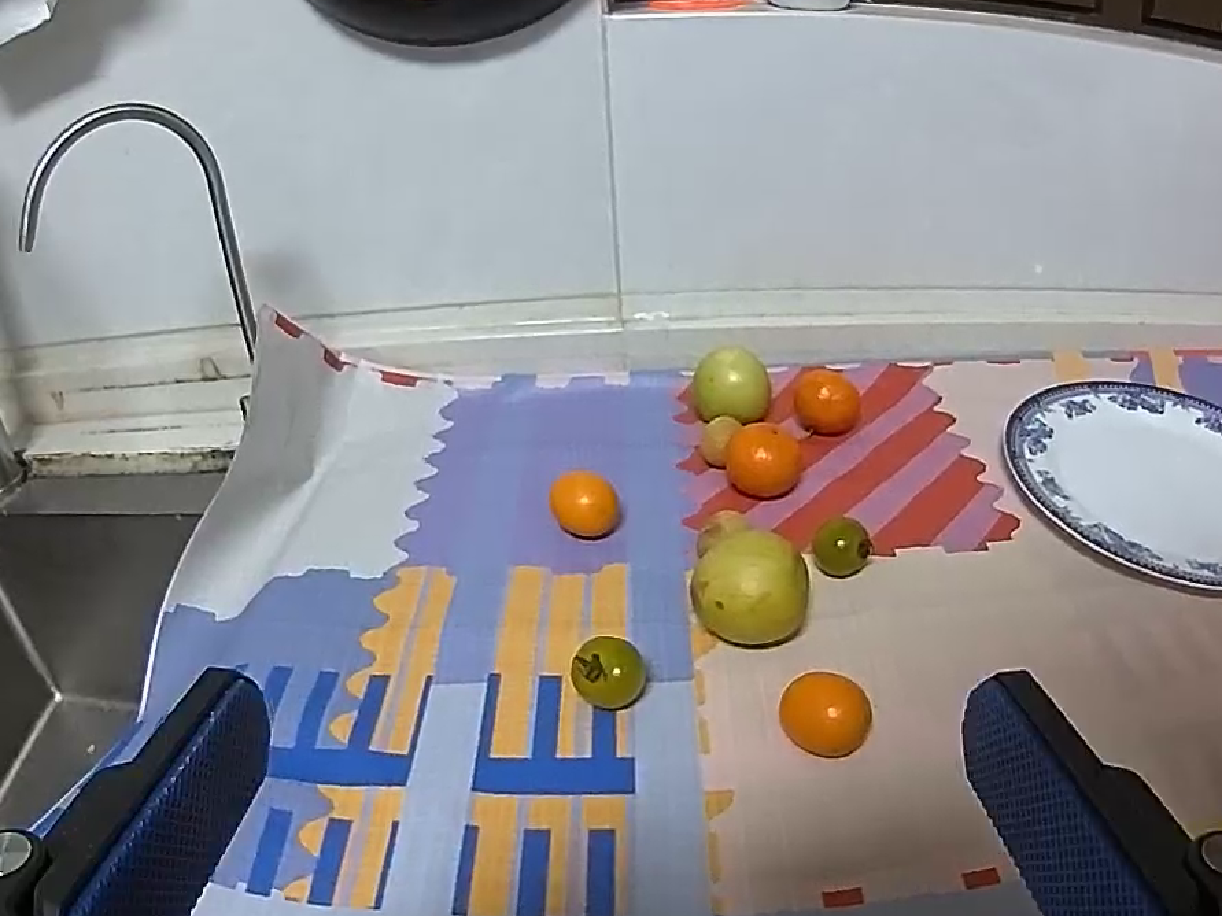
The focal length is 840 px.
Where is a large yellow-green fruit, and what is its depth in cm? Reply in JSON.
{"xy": [748, 587], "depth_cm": 33.3}
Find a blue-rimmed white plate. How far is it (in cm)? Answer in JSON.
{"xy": [1167, 487], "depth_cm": 42.2}
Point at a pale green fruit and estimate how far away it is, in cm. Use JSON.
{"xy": [733, 383], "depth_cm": 49.8}
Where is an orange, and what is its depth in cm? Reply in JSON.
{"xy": [826, 713], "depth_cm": 28.9}
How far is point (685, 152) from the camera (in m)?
0.50
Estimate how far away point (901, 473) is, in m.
0.46
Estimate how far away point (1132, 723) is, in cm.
28.8
